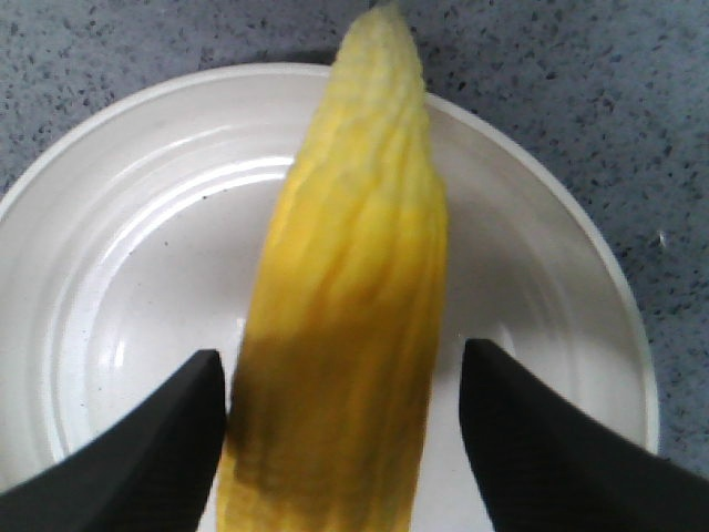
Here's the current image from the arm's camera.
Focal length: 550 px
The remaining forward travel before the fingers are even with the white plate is 5.5 cm.
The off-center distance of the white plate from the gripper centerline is 6.1 cm left.
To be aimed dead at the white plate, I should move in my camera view up.
